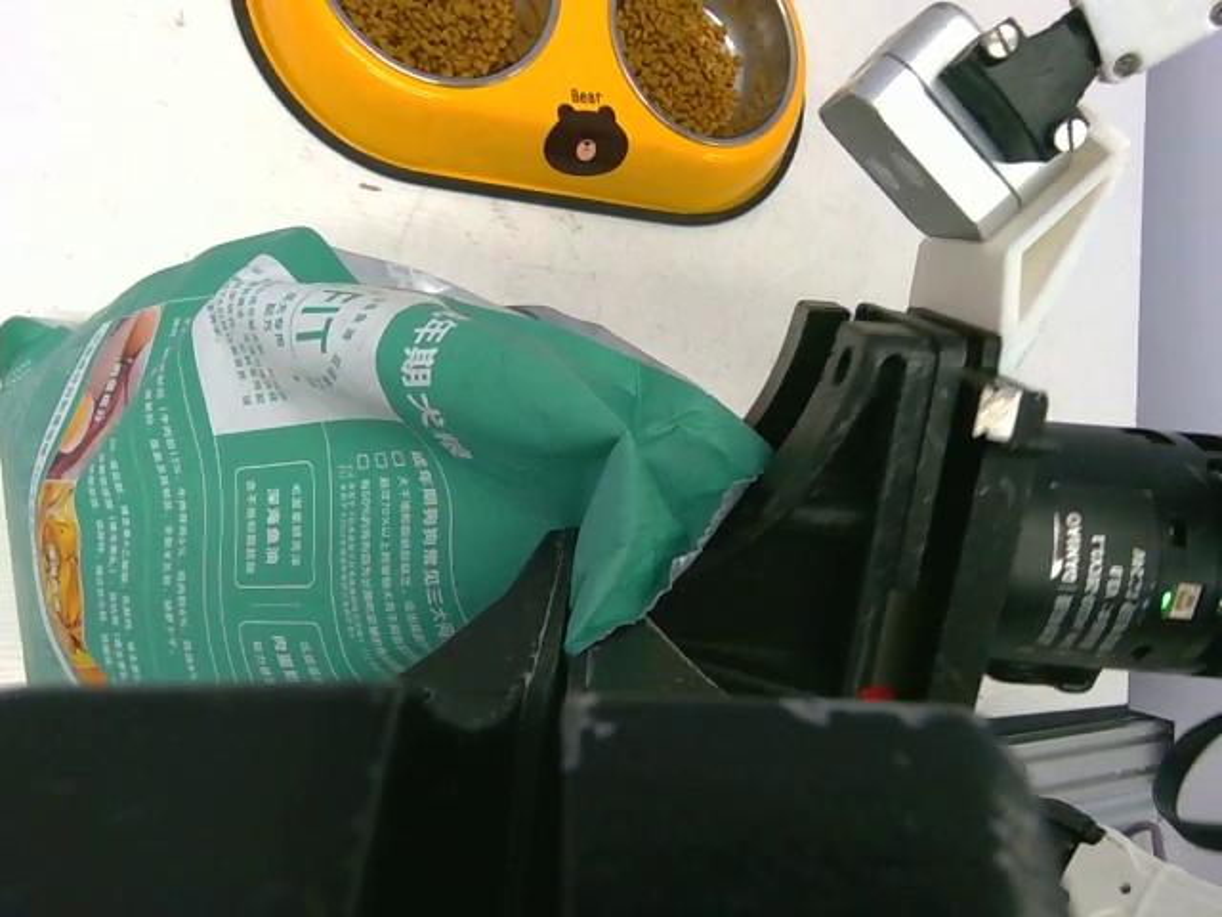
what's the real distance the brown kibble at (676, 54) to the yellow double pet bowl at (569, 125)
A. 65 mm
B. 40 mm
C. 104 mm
C
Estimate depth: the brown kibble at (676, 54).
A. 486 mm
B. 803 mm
A
